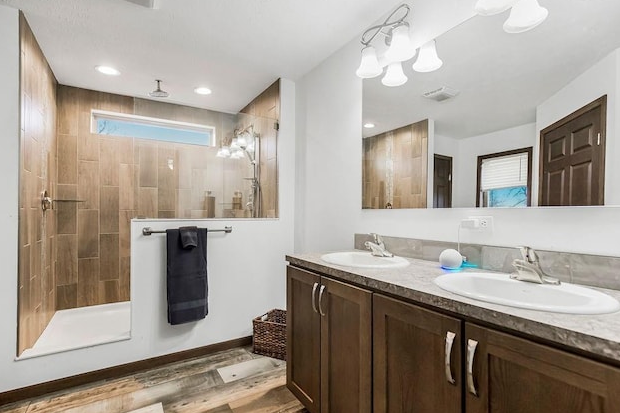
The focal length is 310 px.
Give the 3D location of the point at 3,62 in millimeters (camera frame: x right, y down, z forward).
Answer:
(-1771, -832, 1795)

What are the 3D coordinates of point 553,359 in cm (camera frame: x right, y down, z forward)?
(56, 35, 70)

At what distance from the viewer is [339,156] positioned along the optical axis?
2.32 meters

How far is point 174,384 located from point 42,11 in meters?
2.43

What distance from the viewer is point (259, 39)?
217 cm

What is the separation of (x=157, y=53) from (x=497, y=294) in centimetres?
264

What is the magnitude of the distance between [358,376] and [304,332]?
0.44 m

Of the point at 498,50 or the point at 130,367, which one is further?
the point at 130,367

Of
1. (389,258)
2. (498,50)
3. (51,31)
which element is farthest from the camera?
(51,31)

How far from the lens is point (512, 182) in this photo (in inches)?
53.8

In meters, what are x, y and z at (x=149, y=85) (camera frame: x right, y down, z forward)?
(-1.49, -1.12, 2.87)

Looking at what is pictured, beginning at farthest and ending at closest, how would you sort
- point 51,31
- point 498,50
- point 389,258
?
point 51,31, point 389,258, point 498,50

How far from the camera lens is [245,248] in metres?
2.64

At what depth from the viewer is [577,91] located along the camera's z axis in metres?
1.17

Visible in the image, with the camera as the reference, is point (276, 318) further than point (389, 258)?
Yes

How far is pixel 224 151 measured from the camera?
2.64 metres

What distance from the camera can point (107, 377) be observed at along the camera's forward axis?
82.0 inches

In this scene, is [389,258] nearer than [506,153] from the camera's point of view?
No

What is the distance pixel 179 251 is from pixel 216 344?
82cm

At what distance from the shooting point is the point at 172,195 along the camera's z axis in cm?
243

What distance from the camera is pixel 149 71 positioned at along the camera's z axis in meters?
2.60

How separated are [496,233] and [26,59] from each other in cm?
290

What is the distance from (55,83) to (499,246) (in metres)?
3.72
